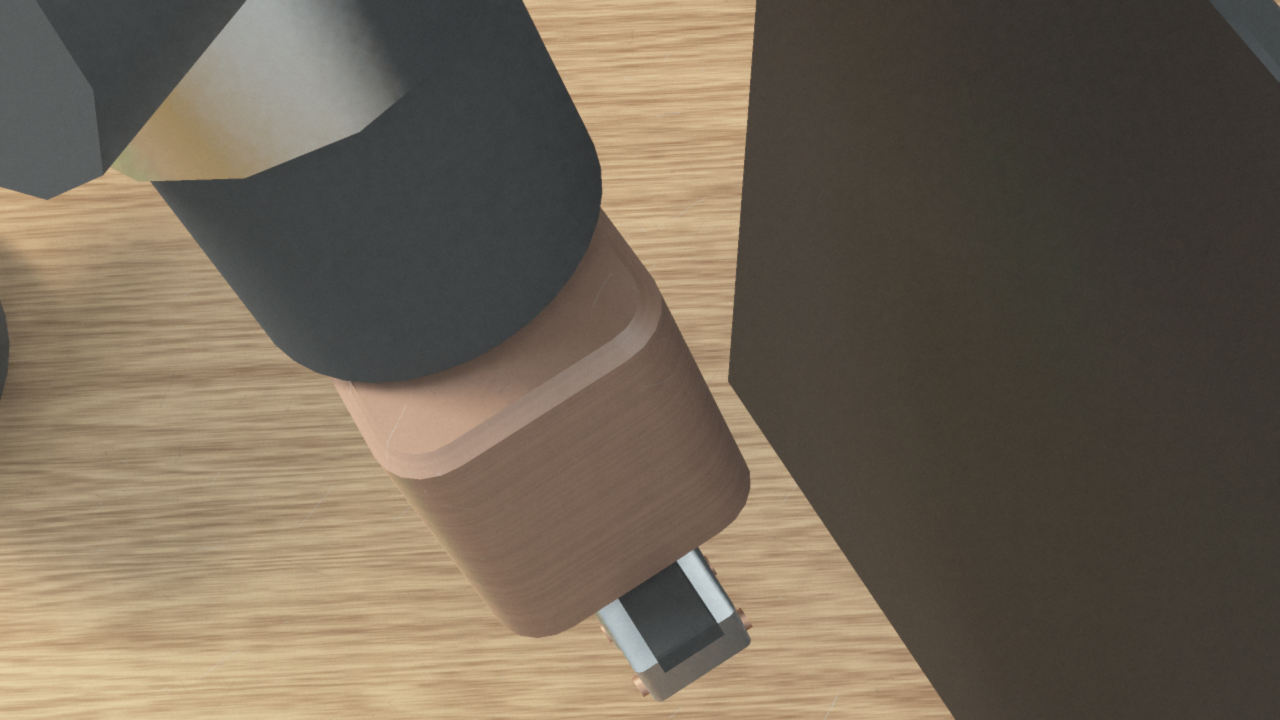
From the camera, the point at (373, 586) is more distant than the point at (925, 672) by 16cm.
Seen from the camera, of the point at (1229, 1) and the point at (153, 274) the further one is the point at (153, 274).
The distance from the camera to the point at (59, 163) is 27cm.
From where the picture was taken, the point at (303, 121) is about 30cm away.
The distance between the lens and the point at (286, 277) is 34cm.
